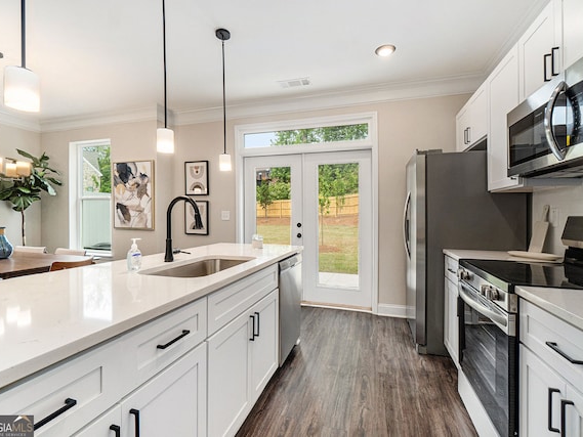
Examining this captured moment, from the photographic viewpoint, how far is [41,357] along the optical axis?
0.61 m

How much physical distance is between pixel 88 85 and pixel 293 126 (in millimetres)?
2535

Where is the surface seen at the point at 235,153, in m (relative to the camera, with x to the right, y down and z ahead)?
(-0.80, -0.93, 4.05)

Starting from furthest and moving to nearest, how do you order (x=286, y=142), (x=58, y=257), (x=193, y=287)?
(x=286, y=142) → (x=58, y=257) → (x=193, y=287)

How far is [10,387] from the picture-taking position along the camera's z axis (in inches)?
22.7

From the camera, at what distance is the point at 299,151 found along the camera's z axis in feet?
12.4

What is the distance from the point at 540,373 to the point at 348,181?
280cm

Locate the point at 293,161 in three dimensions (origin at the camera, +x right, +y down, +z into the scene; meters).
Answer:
(0.03, -0.78, 3.86)

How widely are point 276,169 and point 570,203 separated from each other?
3.01 meters

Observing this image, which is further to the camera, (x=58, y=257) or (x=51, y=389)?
(x=58, y=257)

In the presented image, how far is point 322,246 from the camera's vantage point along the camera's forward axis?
376cm

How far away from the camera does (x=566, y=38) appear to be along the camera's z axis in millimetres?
1407

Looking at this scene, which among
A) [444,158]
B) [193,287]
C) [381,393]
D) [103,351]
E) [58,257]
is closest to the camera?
[103,351]

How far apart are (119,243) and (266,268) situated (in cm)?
350

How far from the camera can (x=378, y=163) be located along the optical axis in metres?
3.43

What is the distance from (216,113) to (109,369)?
3.93 m

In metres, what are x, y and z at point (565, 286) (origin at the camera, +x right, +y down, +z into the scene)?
(1.16, 0.29, 1.18)

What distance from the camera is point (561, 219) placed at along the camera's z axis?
1.96 meters

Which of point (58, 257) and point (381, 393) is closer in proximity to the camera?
point (381, 393)

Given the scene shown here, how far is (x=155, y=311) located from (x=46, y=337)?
28cm

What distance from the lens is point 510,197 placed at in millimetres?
2311

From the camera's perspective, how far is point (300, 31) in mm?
2409
